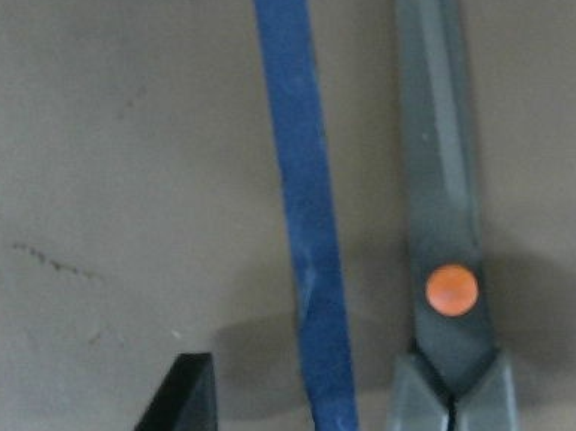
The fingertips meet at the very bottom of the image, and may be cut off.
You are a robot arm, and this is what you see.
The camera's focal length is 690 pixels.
(1) Please find the distance between the orange pivot rivet at (449,287) and the gripper's fingertips. Report lengths in cm. Roughly is fine.
Solution: 4
